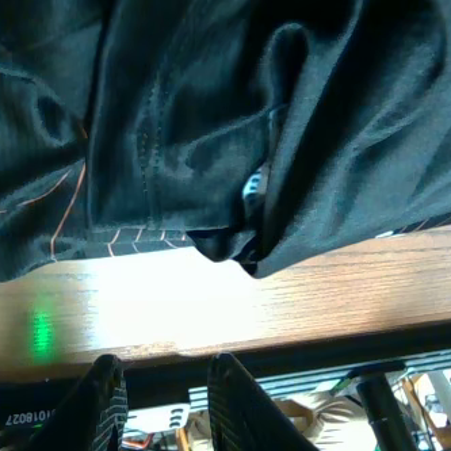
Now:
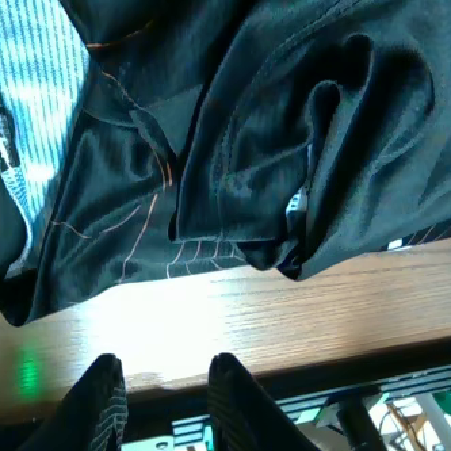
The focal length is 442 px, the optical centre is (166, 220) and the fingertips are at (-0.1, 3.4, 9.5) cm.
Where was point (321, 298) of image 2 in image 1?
[360, 275]
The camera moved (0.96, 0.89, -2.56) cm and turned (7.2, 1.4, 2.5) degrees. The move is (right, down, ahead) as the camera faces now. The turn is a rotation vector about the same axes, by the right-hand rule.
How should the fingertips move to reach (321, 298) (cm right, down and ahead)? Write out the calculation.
Same point in image 1: (360, 275)
Lens distortion: small
Without the rotation = (360, 275) rotated by (-7.2, -1.4, -2.5) degrees = (355, 323)
Parallax in x = 355 - 321 = 34 px
Pixels from centre = 355 - 166 = 189 px
Depth = (focal length · move right - pixels from centre · move ahead) / parallax = (442 · 0.96 - 189 · (-2.56)) / 34 = (424.32 - (-483.84)) / 34 = 908.16 / 34 = 26.7 cm
Right of the camera = (x - centre x) · depth / focal length = (321 - 166) · 26.7 / 442 = 9.4 cm
Down from the camera = (y - centre y) · depth / focal length = (298 - 220) · 26.7 / 442 = 4.7 cm
Offset = (right, down, depth) - fingertips = (9.4, 4.7, 26.7) - (-0.1, 3.4, 9.5) = (9.5, 1.3, 17.2) cm
Between the fingers? no
